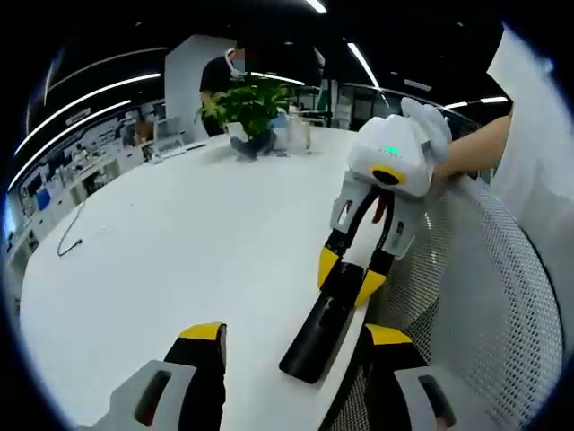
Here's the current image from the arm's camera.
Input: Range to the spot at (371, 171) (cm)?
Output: 13.8 centimetres
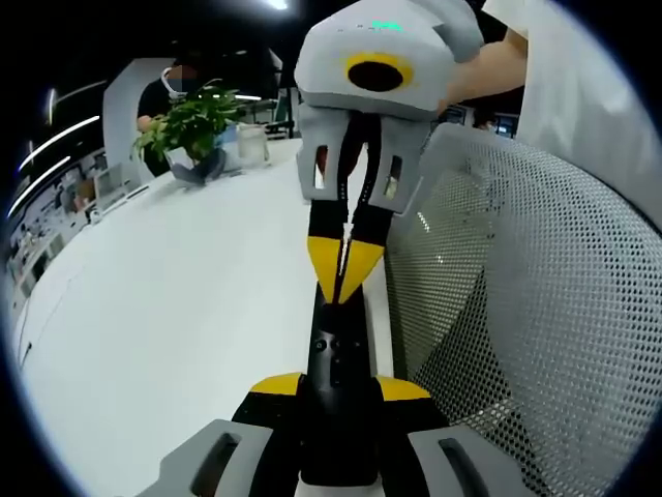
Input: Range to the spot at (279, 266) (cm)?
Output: 21.5 centimetres
